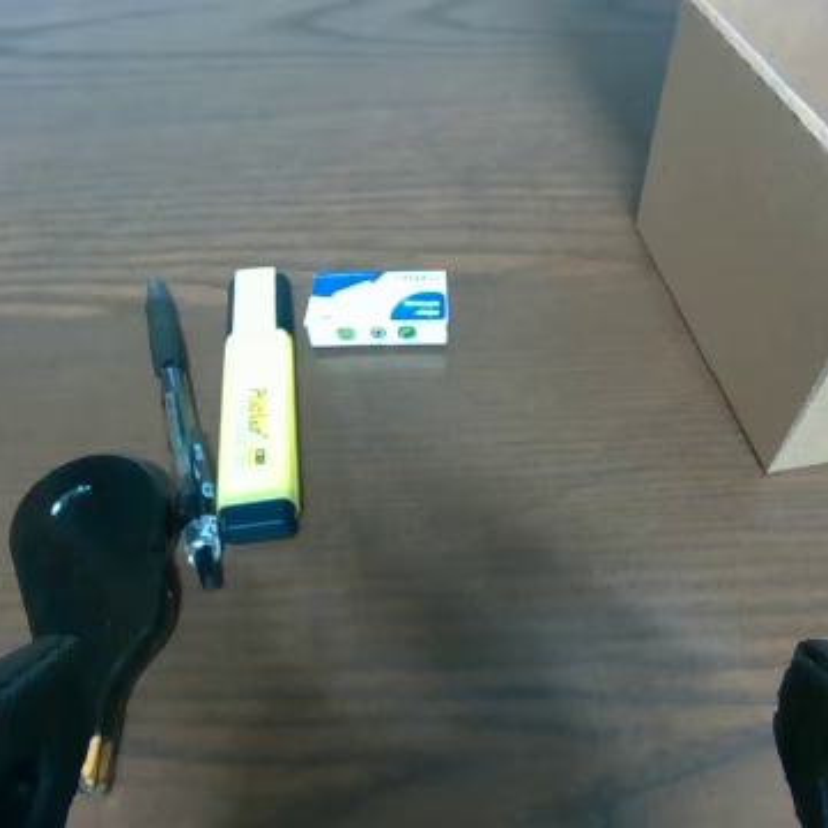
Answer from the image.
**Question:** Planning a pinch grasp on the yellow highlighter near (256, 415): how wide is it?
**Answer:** Somewhere near 2.5 centimeters.

